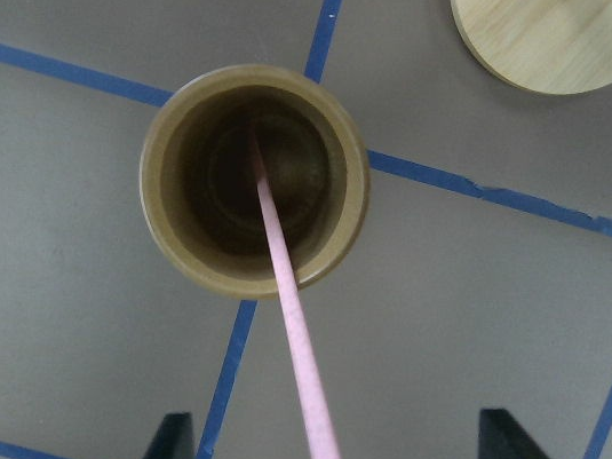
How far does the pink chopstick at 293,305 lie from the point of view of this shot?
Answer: The camera is 0.176 meters from the pink chopstick at 293,305.
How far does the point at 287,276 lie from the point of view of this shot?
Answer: The camera is 0.187 meters from the point at 287,276.
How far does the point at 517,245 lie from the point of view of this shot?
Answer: The camera is 0.320 meters from the point at 517,245.
